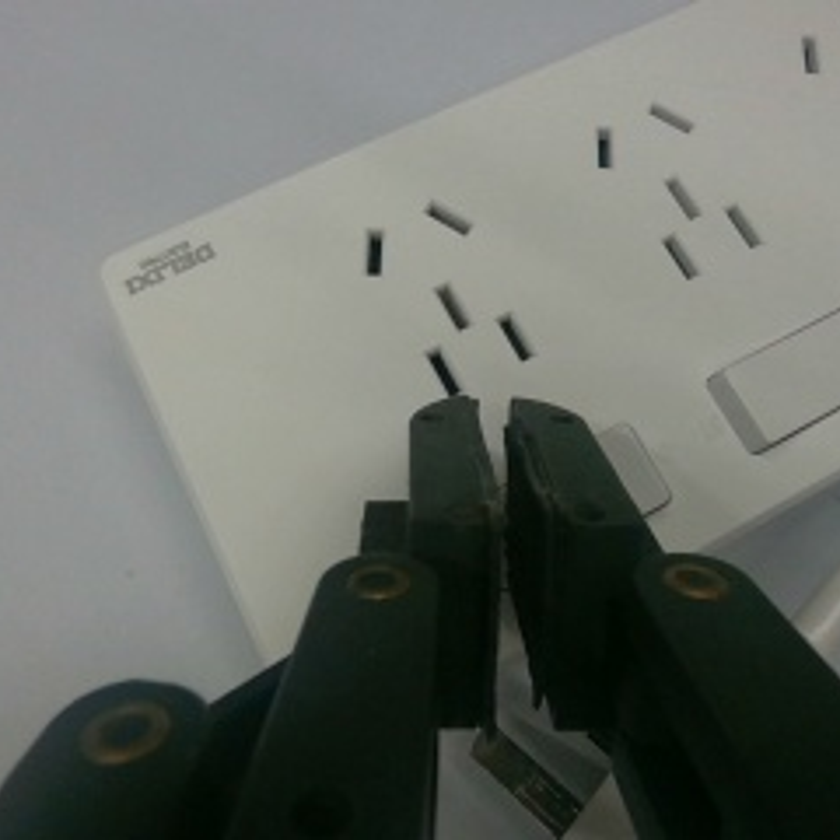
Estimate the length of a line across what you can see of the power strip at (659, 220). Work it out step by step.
Actual size ≈ 8.5 cm
Edge pixels: (586, 50), (782, 507)
Apparent size = √((782 - 586)² + (507 - 50)²) = 497 px
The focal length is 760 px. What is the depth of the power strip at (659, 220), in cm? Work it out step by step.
Depth = focal length × actual size / apparent size = 760 × 8.5 / 497 = 13.0 cm
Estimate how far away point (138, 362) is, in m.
0.117
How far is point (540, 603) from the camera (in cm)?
7.6
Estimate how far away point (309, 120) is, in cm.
15.9
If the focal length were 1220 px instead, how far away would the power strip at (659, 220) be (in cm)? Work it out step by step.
Depth = focal length × actual size / apparent size = 1220 × 8.5 / 497 = 20.9 cm
